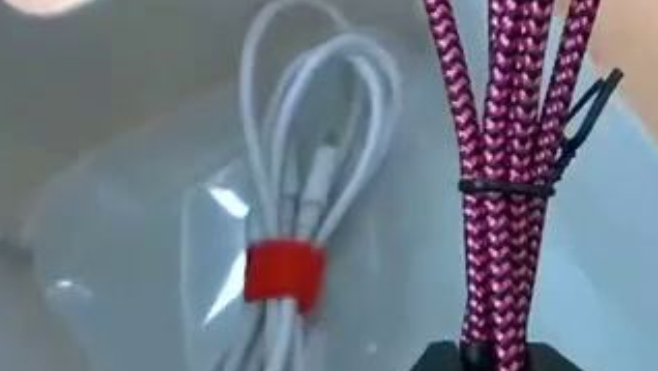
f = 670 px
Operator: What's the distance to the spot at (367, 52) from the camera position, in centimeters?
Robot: 19.8 cm.
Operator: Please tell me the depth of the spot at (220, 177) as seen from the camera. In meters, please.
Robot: 0.190 m.
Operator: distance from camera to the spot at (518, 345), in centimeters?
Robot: 8.5 cm.
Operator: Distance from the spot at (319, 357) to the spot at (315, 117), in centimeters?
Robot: 6.7 cm.
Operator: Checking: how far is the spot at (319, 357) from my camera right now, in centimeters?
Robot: 17.2 cm.
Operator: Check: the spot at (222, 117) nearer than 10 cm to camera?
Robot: No.
